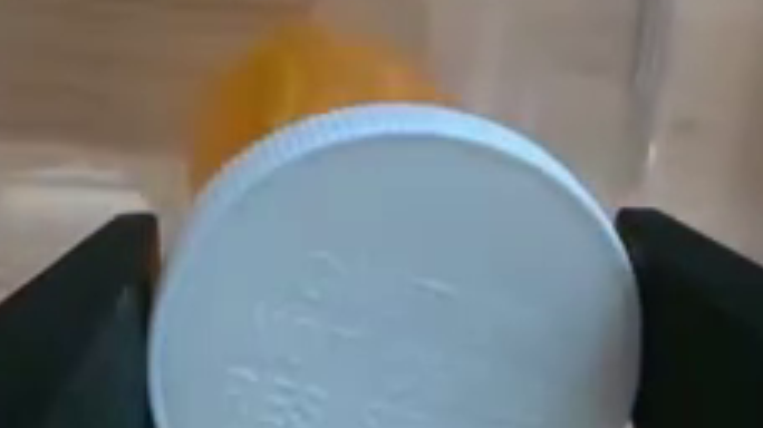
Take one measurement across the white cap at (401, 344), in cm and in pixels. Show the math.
True size ≈ 4.2 cm
Endpoints: (152, 344), (637, 344)
Size in the image = 637 - 152 = 485 px
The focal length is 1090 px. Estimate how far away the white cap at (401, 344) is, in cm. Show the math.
Depth = focal length · true size / size in the image = 1090 · 4.2 / 485 = 9.4 cm
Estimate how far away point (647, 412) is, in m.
0.094
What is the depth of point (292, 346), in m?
0.092
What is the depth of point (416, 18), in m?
0.179
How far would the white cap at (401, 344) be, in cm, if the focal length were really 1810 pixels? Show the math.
Depth = focal length · true size / size in the image = 1810 · 4.2 / 485 = 15.7 cm
